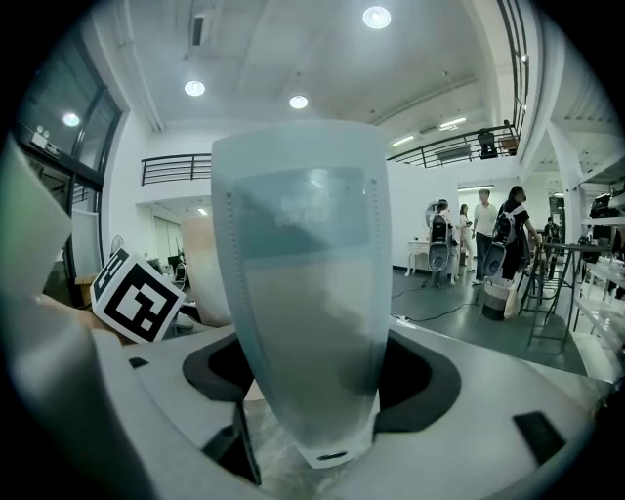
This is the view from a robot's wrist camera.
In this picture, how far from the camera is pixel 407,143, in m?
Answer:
5.79 metres
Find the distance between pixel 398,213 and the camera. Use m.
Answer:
3.24 metres
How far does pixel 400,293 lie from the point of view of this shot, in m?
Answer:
2.15 metres
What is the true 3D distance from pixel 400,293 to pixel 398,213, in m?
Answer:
2.04 metres
